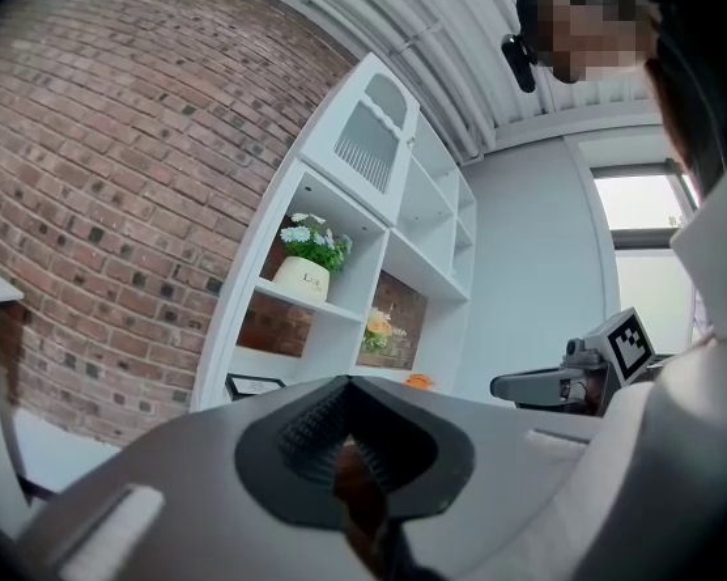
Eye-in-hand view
Are the camera and the spot at 356,152 separated by more than 90 centimetres? Return a boolean.
Answer: false
The spot at 232,339: more than 36 centimetres from the lens or not? Return a boolean.
Answer: false
Depth-wise, the spot at 222,350 or the spot at 199,355: which comes first?
Answer: the spot at 222,350
